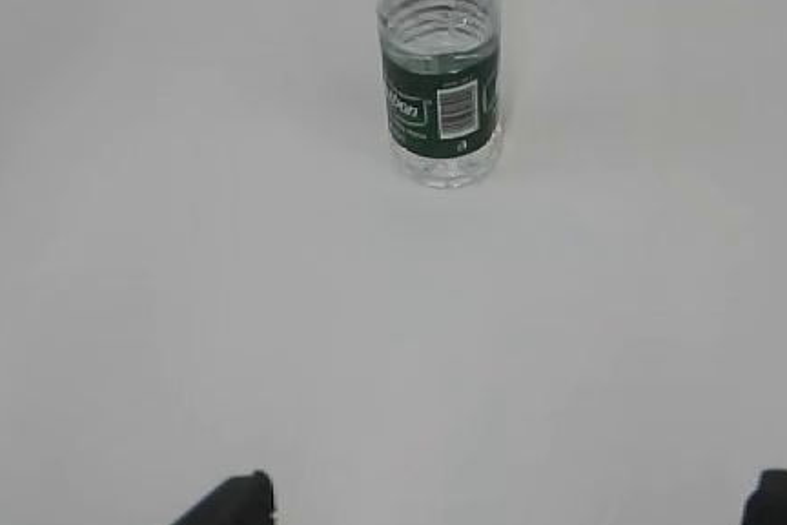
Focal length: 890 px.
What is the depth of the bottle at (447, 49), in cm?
41.0
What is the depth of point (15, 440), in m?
0.369
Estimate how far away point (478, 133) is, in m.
0.444
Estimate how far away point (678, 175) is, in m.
0.477
